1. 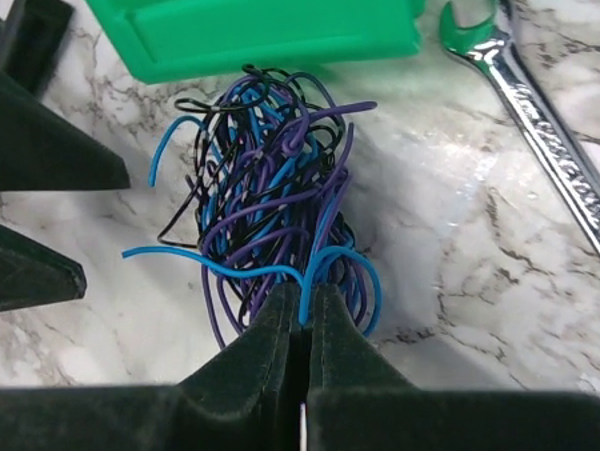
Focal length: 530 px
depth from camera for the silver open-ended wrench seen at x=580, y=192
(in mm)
148 mm
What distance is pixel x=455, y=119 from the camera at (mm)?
172 mm
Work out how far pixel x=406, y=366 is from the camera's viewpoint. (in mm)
172 mm
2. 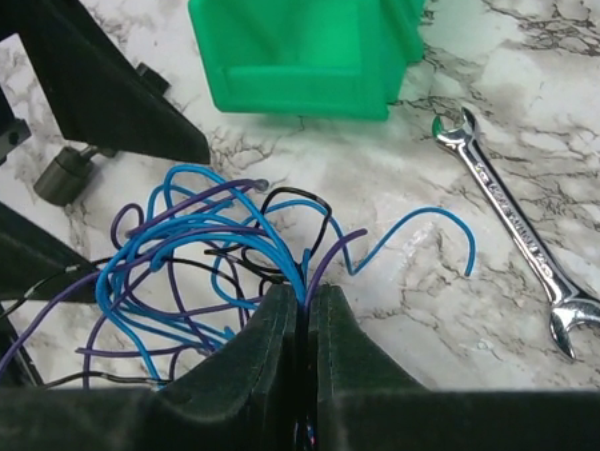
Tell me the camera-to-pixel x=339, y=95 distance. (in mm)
289 mm
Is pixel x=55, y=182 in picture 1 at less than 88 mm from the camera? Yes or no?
no
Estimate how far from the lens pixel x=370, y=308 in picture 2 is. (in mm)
280 mm
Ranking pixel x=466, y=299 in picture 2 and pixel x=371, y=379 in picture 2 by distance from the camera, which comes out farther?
pixel x=466, y=299 in picture 2
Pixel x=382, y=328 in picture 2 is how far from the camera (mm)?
273 mm
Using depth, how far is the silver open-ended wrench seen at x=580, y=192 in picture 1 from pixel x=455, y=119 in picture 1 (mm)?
46 mm
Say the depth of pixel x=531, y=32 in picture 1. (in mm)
161 mm
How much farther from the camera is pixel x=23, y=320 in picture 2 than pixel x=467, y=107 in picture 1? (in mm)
235 mm
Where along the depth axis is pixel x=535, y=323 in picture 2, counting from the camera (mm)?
239 mm
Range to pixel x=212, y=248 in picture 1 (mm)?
172 mm
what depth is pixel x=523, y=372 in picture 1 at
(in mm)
152 mm
